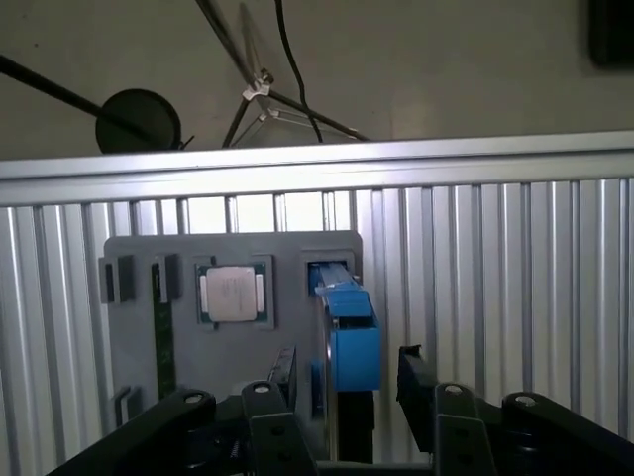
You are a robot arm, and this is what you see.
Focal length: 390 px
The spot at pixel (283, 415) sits 9.7 centimetres from the camera.
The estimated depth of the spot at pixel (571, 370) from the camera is 32.4 centimetres.
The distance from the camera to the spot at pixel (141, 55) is 114.8 centimetres.
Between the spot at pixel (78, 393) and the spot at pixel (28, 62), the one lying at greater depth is the spot at pixel (28, 62).
